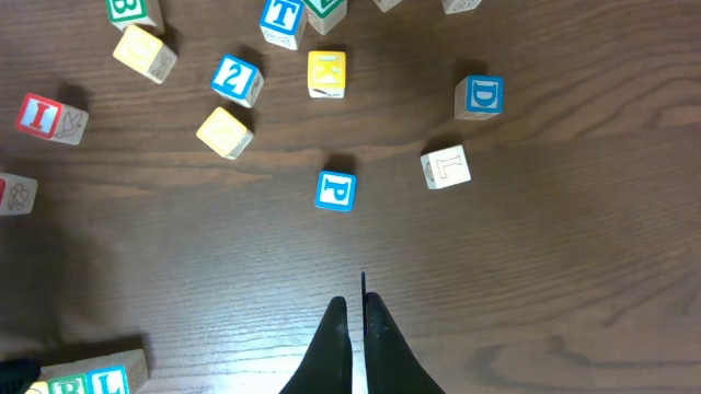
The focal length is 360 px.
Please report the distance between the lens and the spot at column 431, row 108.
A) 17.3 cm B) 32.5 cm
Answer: B) 32.5 cm
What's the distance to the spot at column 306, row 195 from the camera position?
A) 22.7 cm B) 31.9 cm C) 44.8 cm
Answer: B) 31.9 cm
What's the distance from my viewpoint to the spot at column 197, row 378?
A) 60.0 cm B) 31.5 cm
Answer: B) 31.5 cm
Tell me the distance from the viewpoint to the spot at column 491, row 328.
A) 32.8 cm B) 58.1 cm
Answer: A) 32.8 cm
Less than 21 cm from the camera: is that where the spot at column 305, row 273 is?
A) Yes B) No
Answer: B) No
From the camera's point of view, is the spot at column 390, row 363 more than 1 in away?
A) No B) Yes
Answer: B) Yes
